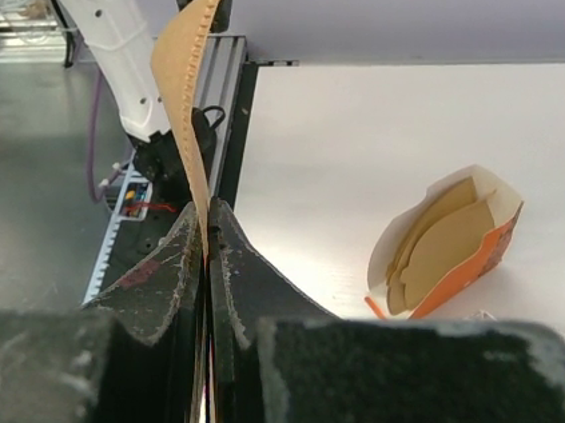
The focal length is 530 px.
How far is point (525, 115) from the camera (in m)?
0.681
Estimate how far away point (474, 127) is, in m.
0.683
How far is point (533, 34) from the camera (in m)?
0.773
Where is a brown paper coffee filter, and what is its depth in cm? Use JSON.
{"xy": [454, 238], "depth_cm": 50.7}
